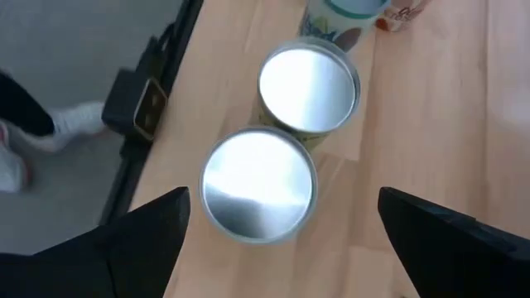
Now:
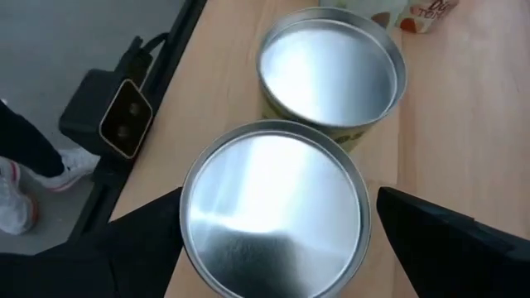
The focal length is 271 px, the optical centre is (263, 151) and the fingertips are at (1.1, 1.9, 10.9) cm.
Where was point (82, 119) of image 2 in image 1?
[119, 112]
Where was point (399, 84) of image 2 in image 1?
[356, 99]
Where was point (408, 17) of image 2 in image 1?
[382, 18]
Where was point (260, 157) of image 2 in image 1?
[251, 153]
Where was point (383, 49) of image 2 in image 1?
[348, 71]
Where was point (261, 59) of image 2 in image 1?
[260, 76]
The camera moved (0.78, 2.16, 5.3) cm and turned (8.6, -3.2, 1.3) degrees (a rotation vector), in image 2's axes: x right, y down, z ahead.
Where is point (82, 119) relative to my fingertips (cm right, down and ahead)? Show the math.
Match in image 1: (119, 112)
Lens distortion: small
With the camera's turn undone = (119, 112) rotated by (-8.6, 3.2, -1.3) degrees = (139, 156)
Shift in x = 139 - 82 = 57 px
Pixels from centre = 139 - 263 = -124 px
Depth = (focal length × move right - pixels from centre × move ahead) / shift = (271 × 0.78 - (-124) × 5.3) / 57 = (211.38 - (-657.2)) / 57 = 868.58 / 57 = 15.2 cm
Right of the camera = (x - centre x) × depth / focal length = (82 - 263) × 15.2 / 271 = -10.2 cm
Down from the camera = (y - centre y) × depth / focal length = (119 - 151) × 15.2 / 271 = -1.8 cm
Offset = (right, down, depth) - fingertips = (-10.2, -1.8, 15.2) - (1.1, 1.9, 10.9) = (-11.3, -3.7, 4.3) cm
Would the fingertips close on that exact spot? no
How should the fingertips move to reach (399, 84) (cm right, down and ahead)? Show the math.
Match in image 1: (356, 99)
Lens distortion: small
With the camera's turn undone = (356, 99) rotated by (-8.6, 3.2, -1.3) degrees = (371, 137)
Shift in y = 137 - 84 = 53 px
Pixels from centre = 137 - 151 = -14 px
Depth = (focal length × move down - pixels from centre × move ahead) / shift = (271 × 2.16 - (-14) × 5.3) / 53 = (585.36 - (-74.2)) / 53 = 659.56 / 53 = 12.4 cm
Right of the camera = (x - centre x) × depth / focal length = (399 - 263) × 12.4 / 271 = 6.2 cm
Down from the camera = (y - centre y) × depth / focal length = (84 - 151) × 12.4 / 271 = -3.1 cm
Offset = (right, down, depth) - fingertips = (6.2, -3.1, 12.4) - (1.1, 1.9, 10.9) = (5.1, -5.0, 1.5) cm
Would the fingertips close on that exact spot? no
